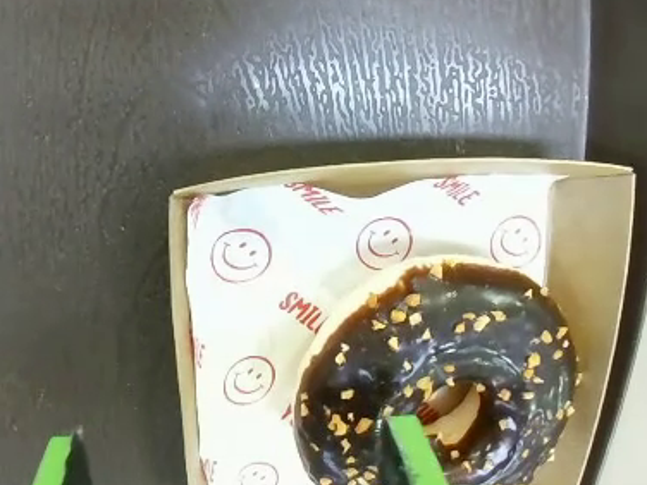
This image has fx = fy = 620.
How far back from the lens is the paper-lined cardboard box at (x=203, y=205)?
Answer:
0.155m
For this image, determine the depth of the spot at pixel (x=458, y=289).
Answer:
0.174m
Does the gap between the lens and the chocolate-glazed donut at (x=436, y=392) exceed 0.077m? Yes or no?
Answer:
yes
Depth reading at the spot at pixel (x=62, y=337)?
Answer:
0.194m
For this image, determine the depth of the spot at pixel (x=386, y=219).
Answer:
0.181m
